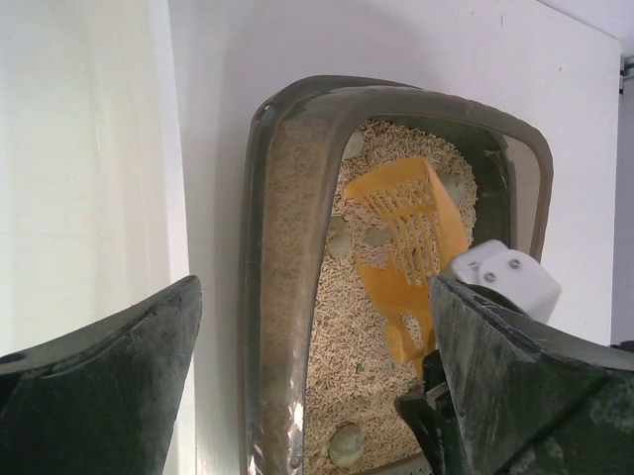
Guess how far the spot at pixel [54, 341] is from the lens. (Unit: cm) 8.7 cm
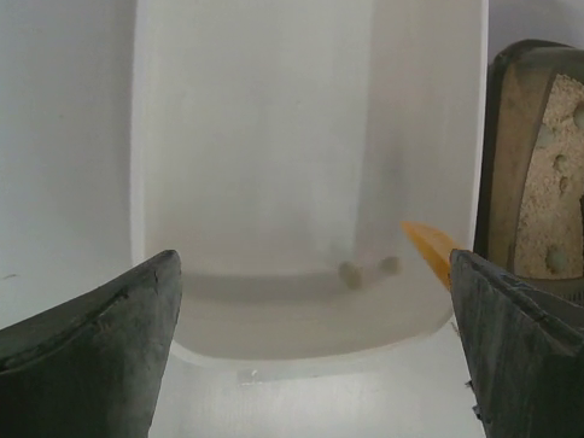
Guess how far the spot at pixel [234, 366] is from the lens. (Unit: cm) 37.4 cm
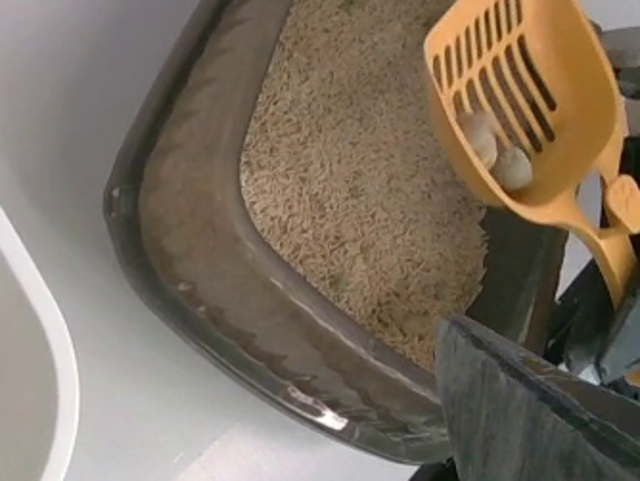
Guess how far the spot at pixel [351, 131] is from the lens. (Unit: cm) 47.1 cm
